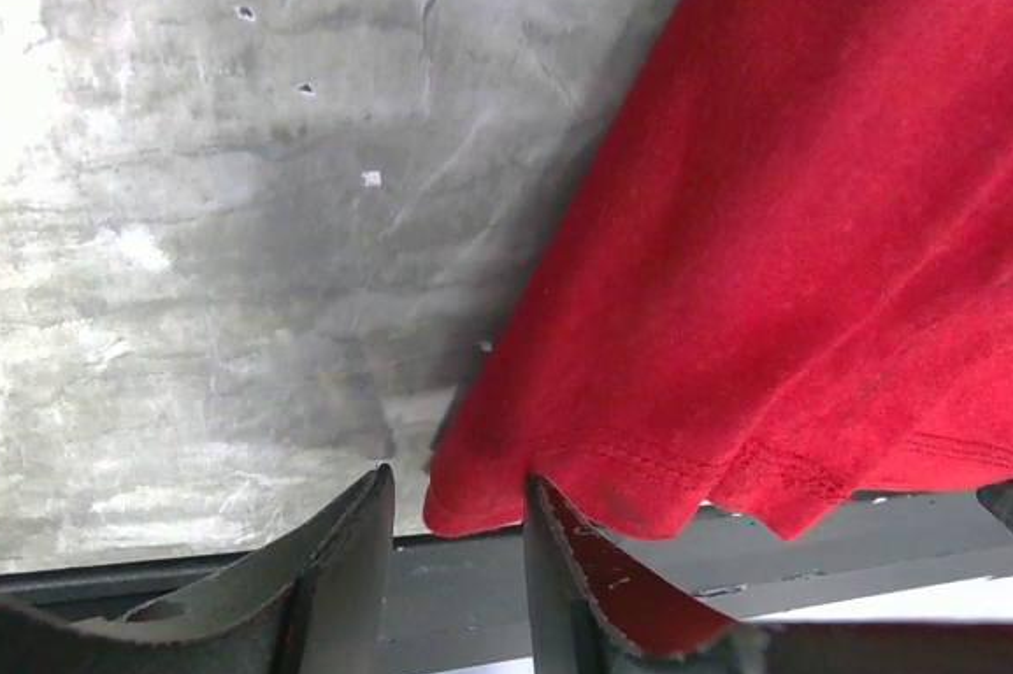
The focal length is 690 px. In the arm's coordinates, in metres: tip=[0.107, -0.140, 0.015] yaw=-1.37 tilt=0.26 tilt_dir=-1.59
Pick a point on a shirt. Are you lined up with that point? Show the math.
Shirt: pixel (803, 243)
Where the gripper would land: (451, 465)
Gap right in the image: about 0.059 m
Gap up in the image: about 0.056 m
Image right, in the arm's axes = (cos(yaw), sin(yaw)) = (cos(-1.37), sin(-1.37)) = (0.199, -0.980)
Image up, in the arm's axes = (-sin(yaw), cos(yaw)) = (0.980, 0.199)
Move = gap right * image right + gap up * image up = 0.059 * (0.199, -0.980) + 0.056 * (0.980, 0.199) = (0.067, -0.047) m
Goal = tip + move = (0.107, -0.140) + (0.067, -0.047) = (0.174, -0.187) m
Distance to move = sqrt(0.067^2 + (-0.047)^2) = 0.082 m
Lined up (within 0.02 m)? 0.082 >= 0.02, so no
